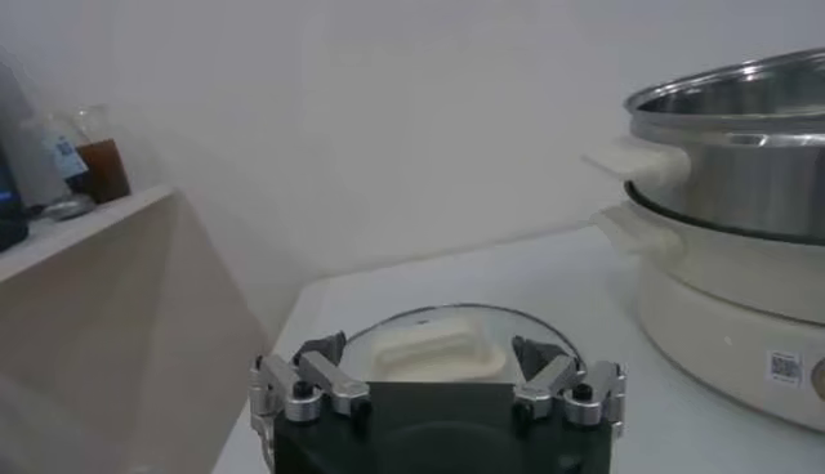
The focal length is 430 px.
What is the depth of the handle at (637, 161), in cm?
30.8
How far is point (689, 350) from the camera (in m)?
0.34
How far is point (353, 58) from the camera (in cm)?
57.8
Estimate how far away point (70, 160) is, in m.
0.56
